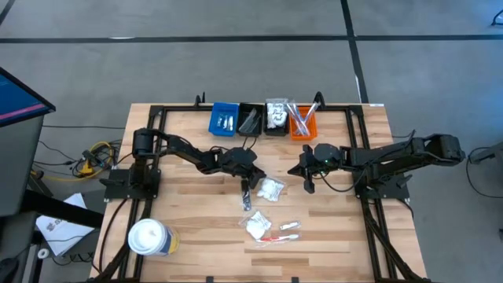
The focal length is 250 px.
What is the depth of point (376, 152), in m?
0.773
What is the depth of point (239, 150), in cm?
88.2
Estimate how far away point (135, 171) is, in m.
0.855
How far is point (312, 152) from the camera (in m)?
0.963
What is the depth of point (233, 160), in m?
0.860
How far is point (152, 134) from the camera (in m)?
0.725
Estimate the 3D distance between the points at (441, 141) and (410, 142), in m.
0.081
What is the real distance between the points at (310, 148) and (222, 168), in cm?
34.6
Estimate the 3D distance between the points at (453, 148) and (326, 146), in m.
0.332
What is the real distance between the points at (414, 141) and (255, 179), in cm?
51.0
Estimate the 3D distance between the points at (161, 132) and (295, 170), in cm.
49.5
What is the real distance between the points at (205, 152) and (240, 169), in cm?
15.7
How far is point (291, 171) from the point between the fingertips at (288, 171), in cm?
2.1
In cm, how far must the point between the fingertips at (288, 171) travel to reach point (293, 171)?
3.2
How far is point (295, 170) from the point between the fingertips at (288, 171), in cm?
4.2
